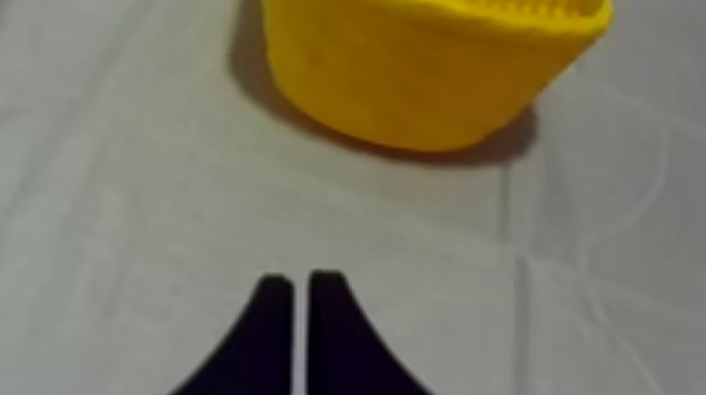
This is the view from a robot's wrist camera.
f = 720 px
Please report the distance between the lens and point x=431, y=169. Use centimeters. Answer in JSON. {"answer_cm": 36.9}
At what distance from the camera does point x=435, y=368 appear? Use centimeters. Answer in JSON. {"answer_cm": 29.8}
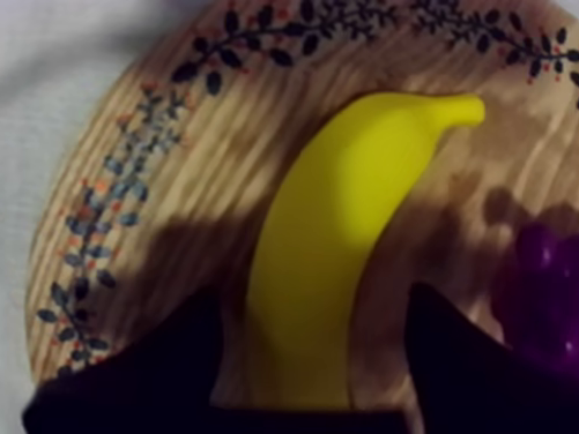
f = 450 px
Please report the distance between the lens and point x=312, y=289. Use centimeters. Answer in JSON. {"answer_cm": 12.2}
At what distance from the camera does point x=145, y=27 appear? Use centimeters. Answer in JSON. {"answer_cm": 13.5}
